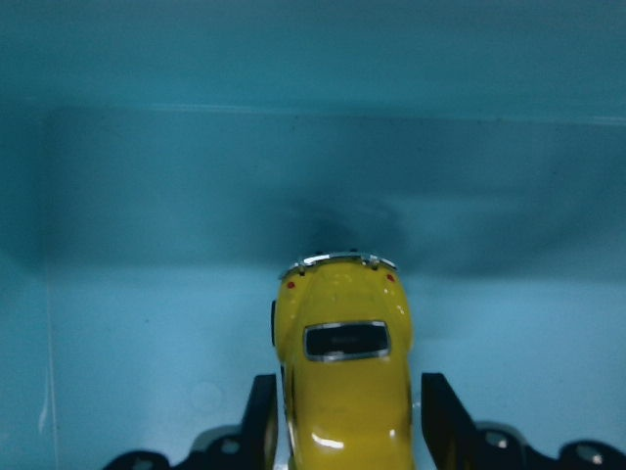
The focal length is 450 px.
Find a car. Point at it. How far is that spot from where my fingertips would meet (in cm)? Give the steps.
Where the fingertips would meet: pixel (349, 402), depth ~ 16.0 cm
Car: pixel (342, 330), depth ~ 12.8 cm
Ahead = object depth - fingertip depth = 12.8 - 16.0 = -3.2 cm
Right of the fingertips ~ -0.4 cm
Down from the fingertips ~ -3.2 cm
Straight-line distance = sqrt(ahead**2 + right**2 + down**2) = sqrt((-3.2)**2 + (-0.4)**2 + (-3.2)**2) = 4.5 cm
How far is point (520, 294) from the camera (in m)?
0.174
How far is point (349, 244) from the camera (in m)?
0.174
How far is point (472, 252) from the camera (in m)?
0.173
